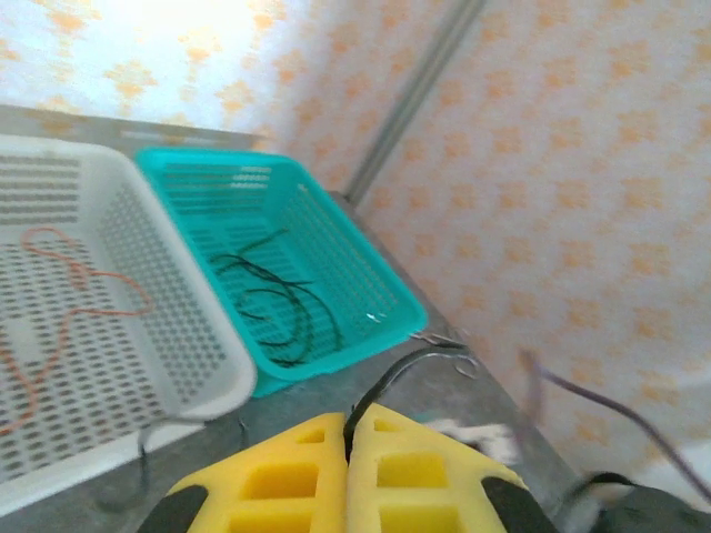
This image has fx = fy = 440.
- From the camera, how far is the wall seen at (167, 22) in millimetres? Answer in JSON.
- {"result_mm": 499}
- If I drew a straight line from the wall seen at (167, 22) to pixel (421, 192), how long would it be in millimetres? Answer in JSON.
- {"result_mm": 521}
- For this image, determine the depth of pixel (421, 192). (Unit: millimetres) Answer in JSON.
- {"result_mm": 859}
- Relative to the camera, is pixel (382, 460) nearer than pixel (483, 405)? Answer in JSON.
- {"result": true}
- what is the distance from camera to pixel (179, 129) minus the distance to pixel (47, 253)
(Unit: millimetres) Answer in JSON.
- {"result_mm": 138}
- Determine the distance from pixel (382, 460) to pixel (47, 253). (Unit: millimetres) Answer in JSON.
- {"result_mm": 527}
